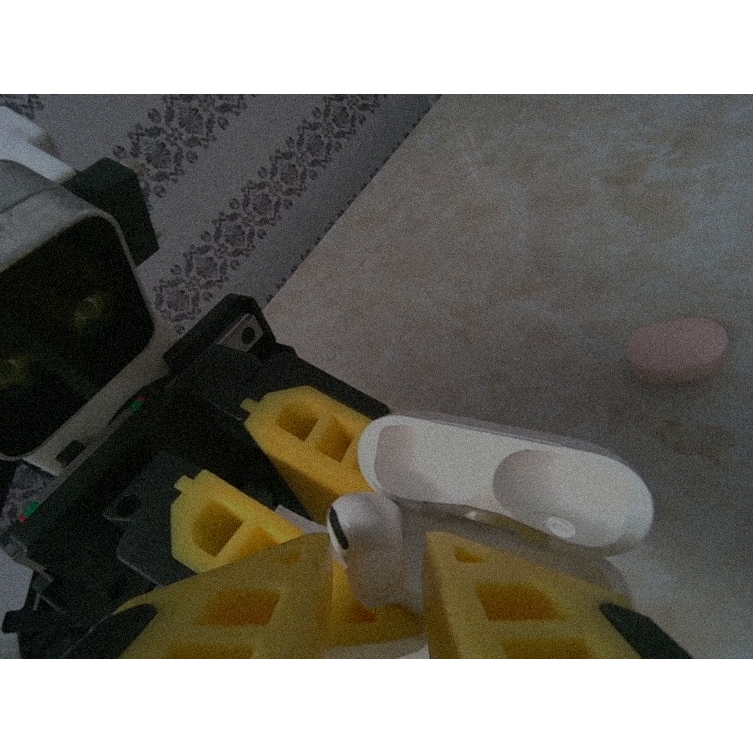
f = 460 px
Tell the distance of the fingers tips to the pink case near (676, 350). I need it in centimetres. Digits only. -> 30.0
